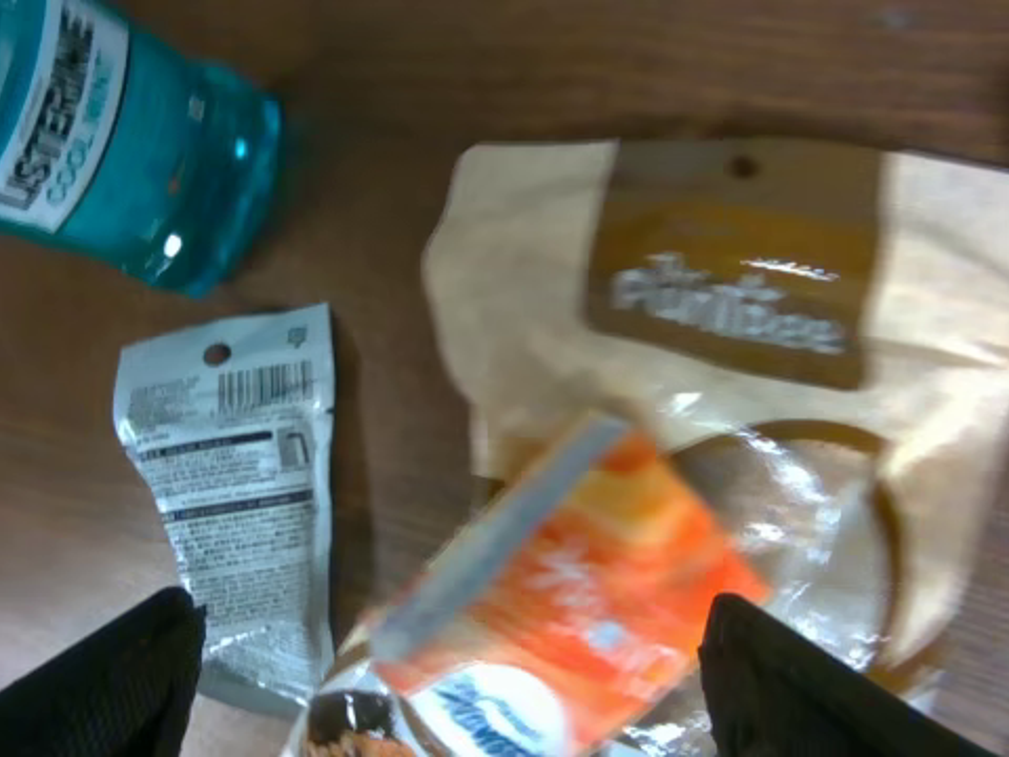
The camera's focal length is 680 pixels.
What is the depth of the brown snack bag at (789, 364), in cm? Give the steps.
Actual size ≈ 15.4 cm
Opposite edges: (435, 232), (1006, 445)
Size in the image = √((1006 - 435)² + (445 - 232)²) = 609 px
Depth = focal length · actual size / size in the image = 680 · 15.4 / 609 = 17.2 cm
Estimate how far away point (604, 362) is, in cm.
16.0
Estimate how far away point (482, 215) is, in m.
0.186
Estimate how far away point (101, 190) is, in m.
0.190
